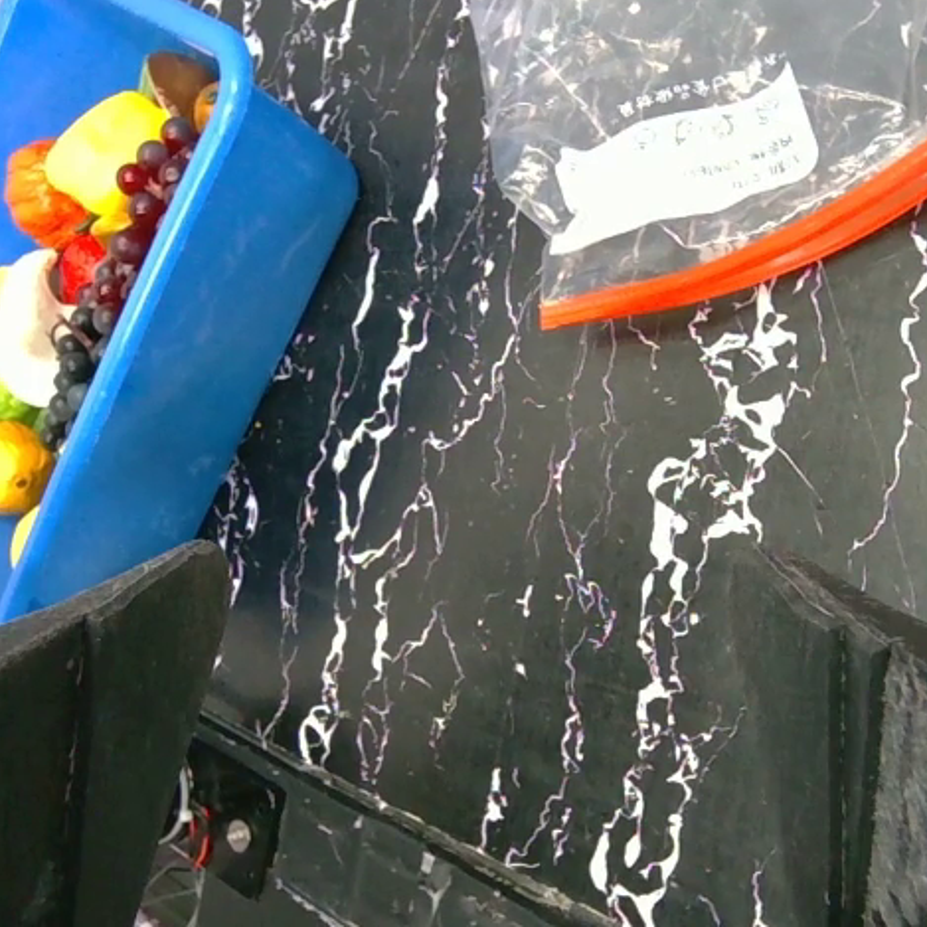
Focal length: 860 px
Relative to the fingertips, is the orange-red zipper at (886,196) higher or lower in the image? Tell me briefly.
In the image, the orange-red zipper at (886,196) appears higher than the fingertips.
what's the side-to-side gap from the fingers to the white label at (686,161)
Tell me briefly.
About 8.1cm to the right, I think.
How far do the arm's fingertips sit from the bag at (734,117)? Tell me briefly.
roughly 28.5cm
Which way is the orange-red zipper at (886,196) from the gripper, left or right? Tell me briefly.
Right!
